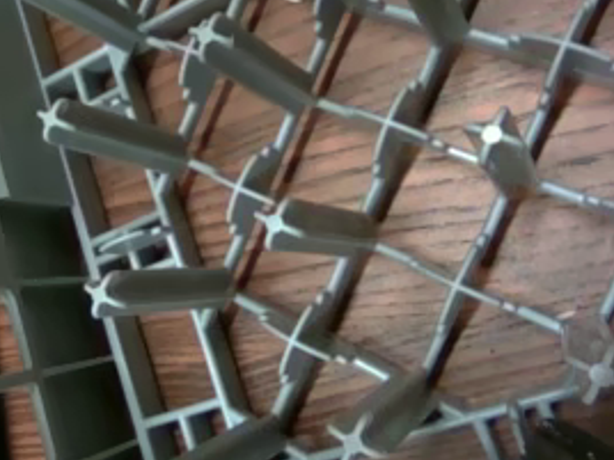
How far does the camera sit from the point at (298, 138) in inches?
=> about 10.8in
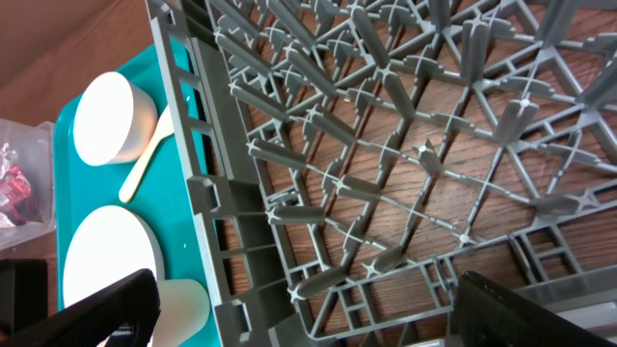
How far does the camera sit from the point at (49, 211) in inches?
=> about 19.2in
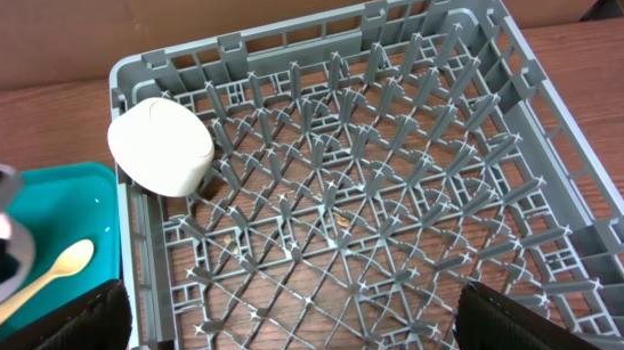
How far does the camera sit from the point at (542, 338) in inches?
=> about 2.7in
